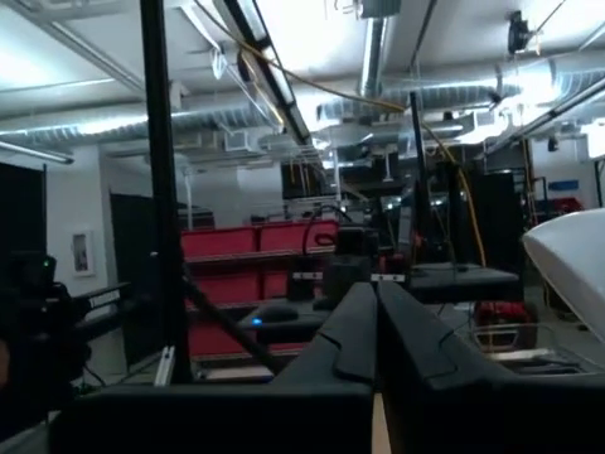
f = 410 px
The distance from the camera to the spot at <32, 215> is 2.62 m.
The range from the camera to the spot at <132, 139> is 4.38 m.
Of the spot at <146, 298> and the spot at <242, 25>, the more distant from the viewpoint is the spot at <242, 25>.
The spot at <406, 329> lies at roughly 0.08 m from the camera.
